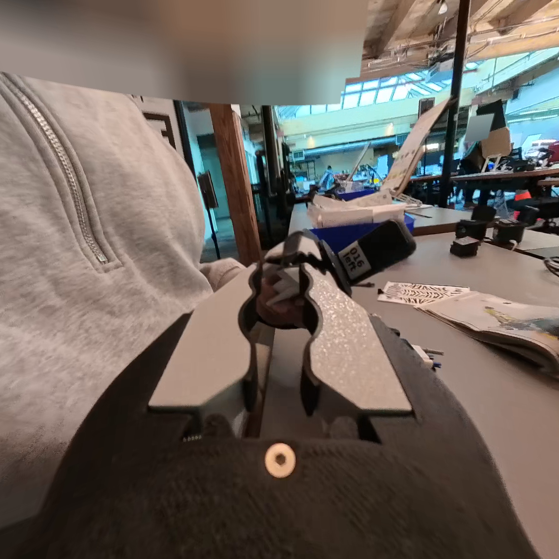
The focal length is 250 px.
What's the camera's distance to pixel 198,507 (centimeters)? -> Roughly 4.3 centimeters.
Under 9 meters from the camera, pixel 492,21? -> Yes.
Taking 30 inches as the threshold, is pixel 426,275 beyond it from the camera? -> No.
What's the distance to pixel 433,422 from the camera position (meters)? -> Roughly 0.059 meters.
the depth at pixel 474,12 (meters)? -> Roughly 4.309 meters.
